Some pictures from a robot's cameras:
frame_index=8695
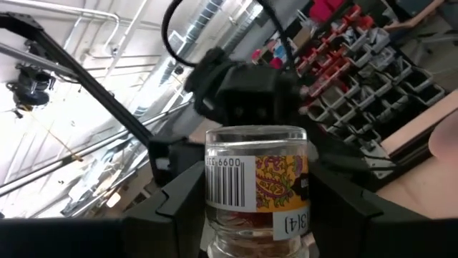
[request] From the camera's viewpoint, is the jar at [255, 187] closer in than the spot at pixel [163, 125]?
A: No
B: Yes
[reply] B
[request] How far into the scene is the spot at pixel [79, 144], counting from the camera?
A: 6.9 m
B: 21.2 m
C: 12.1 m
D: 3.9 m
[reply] D
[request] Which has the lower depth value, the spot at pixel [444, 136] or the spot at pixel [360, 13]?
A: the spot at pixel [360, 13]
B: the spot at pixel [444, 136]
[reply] B
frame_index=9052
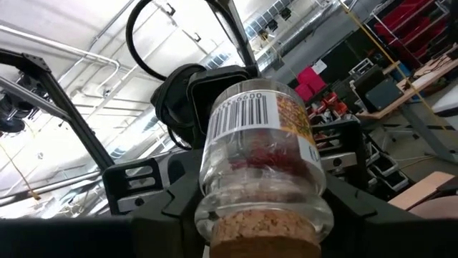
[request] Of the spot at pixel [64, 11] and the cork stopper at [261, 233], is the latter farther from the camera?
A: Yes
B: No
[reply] B
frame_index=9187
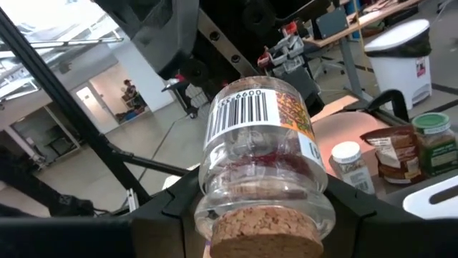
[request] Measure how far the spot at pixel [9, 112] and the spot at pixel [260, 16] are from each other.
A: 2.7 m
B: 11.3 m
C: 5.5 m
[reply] C
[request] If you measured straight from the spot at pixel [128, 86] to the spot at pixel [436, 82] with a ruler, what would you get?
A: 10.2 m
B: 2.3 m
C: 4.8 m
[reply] C
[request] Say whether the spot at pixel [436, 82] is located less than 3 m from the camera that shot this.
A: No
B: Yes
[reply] B
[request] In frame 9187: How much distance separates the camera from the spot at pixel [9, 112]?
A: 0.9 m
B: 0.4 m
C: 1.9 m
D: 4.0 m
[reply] D
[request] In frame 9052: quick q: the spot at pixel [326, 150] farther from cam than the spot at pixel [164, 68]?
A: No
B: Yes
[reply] A
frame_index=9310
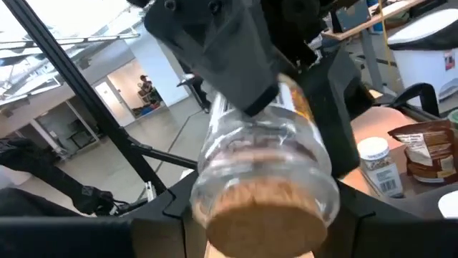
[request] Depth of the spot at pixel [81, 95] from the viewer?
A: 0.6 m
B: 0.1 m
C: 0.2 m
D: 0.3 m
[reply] A
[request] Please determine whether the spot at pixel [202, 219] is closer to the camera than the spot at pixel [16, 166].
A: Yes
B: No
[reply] A
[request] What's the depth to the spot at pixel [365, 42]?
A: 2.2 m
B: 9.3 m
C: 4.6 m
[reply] A
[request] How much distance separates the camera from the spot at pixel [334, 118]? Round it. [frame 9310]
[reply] 0.1 m
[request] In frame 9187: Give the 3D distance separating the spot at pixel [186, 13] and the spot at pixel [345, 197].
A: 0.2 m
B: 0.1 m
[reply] B
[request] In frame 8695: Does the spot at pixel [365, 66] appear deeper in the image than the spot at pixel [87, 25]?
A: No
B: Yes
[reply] A
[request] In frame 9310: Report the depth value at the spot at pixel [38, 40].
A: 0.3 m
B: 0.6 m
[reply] B
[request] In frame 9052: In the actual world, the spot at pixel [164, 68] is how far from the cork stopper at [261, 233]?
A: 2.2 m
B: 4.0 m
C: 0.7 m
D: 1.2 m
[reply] B
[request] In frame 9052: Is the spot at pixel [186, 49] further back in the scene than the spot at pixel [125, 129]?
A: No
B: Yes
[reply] A
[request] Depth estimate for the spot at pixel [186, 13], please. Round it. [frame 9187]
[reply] 0.1 m
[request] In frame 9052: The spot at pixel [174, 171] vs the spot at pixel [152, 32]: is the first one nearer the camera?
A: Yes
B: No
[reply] A
